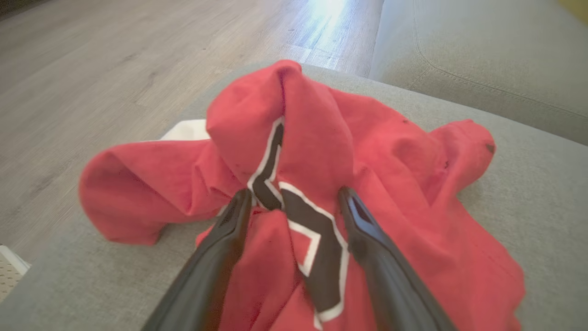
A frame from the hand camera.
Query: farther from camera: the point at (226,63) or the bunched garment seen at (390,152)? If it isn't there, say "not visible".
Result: the point at (226,63)
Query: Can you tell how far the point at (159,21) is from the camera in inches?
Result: 40.5 inches
